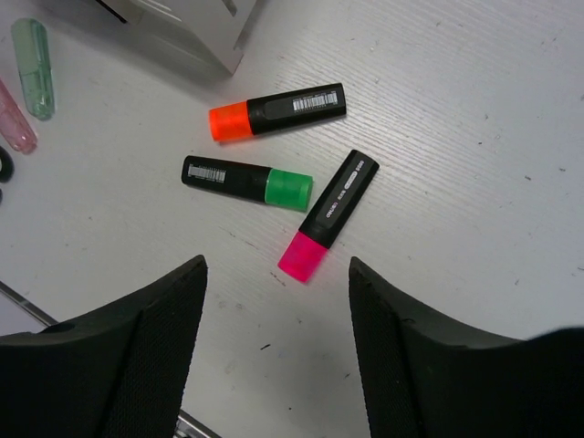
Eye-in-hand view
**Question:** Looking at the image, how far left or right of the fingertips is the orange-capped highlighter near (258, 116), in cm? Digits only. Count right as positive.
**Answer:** -2.0

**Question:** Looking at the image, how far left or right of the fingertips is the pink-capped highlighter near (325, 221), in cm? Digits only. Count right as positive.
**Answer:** 3.0

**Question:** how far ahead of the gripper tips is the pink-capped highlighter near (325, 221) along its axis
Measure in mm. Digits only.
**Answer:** 86

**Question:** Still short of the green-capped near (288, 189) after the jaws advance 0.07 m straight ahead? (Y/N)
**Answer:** Y

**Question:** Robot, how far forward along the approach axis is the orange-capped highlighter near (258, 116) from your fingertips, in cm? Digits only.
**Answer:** 15.0

